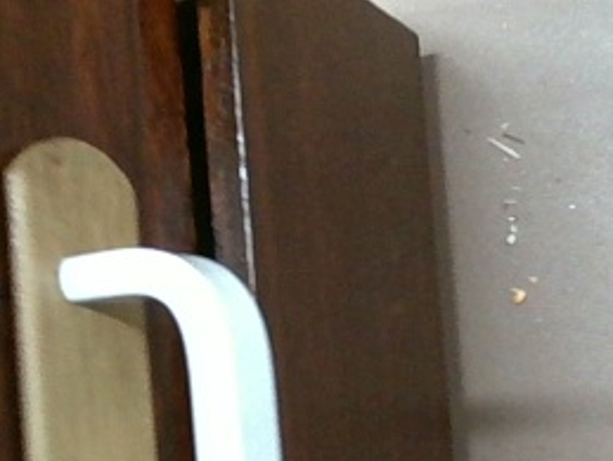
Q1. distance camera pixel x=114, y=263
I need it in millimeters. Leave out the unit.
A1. 146

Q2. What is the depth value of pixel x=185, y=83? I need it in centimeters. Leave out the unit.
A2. 19.4

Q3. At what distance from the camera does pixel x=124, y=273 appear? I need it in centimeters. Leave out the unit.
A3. 14.4

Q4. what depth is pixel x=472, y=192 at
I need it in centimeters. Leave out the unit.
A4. 28.3

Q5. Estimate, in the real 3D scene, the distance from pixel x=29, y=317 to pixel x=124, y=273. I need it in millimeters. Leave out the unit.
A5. 16

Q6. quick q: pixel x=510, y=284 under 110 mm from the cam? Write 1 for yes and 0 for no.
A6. 0

